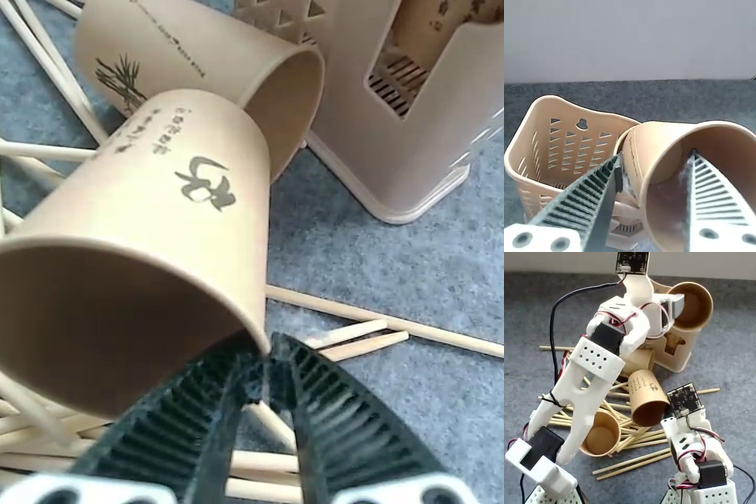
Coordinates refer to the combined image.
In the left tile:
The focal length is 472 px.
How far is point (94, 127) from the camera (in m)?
0.22
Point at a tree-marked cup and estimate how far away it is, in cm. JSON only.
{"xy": [211, 63], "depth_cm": 16.7}
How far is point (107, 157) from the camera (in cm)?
11.7
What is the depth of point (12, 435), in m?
0.15
